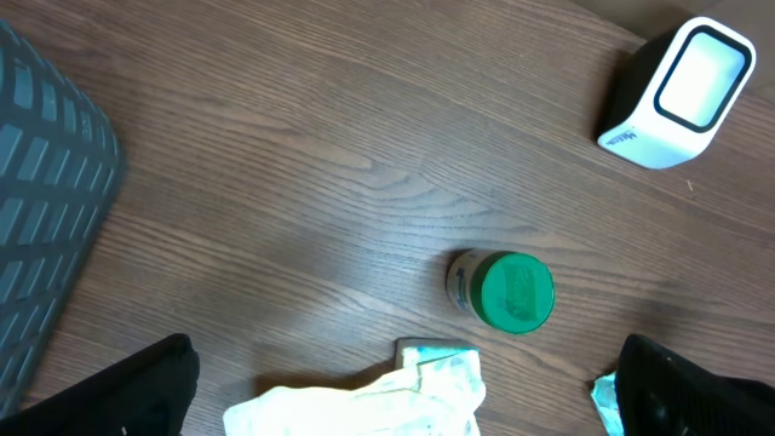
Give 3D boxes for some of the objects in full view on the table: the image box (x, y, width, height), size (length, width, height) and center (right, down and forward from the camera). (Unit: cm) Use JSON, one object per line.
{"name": "jar with green lid", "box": [447, 249, 108, 85], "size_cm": [6.8, 6.1, 8.6], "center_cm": [9.3, 6.1, 35.3]}

